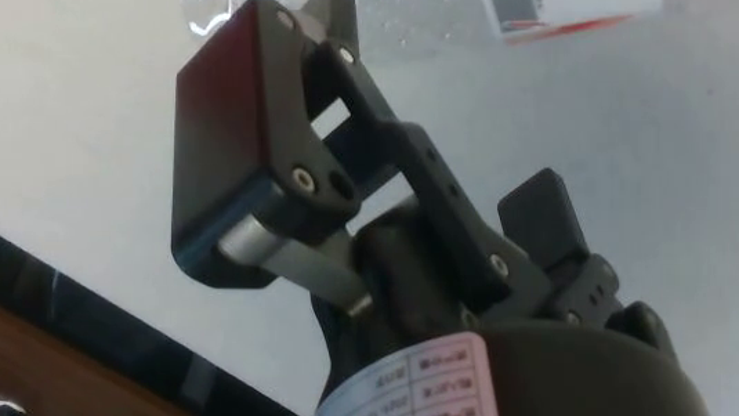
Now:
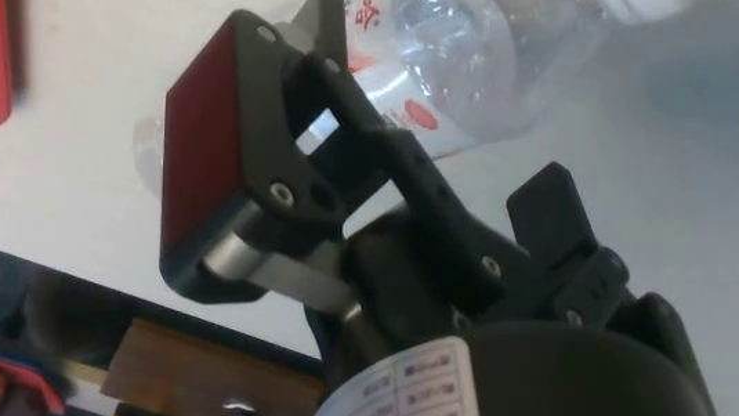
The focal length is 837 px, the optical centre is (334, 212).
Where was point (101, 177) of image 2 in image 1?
[30, 34]
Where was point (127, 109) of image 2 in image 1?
out of view
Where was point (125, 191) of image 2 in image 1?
[51, 61]
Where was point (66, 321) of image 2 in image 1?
out of view
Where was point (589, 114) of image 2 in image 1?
[665, 59]
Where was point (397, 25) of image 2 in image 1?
out of view
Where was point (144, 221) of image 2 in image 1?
[51, 111]
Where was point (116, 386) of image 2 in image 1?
out of view
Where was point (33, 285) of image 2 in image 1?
out of view
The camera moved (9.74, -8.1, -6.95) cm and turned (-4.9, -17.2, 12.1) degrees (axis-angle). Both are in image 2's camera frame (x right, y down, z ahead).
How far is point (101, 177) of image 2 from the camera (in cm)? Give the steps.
Same point in image 1: (30, 34)
Lens distortion: small
Corrected for the turn = (30, 34) rotated by (4.9, 17.2, -12.1) degrees = (253, 11)
Shift in y = 11 - 177 = -166 px
Pixels from centre = 11 - 212 = -201 px
Depth = (focal length · move down - pixels from centre · move ahead) / shift = (837 · (-8.1) - (-201) · (-6.95)) / (-166) = (-6779.7 - 1396.95) / (-166) = -8176.65 / (-166) = 49.3 cm
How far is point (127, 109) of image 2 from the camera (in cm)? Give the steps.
Same point in image 1: out of view, so can't triangulate
Depth by eye ≈ 42.0 cm
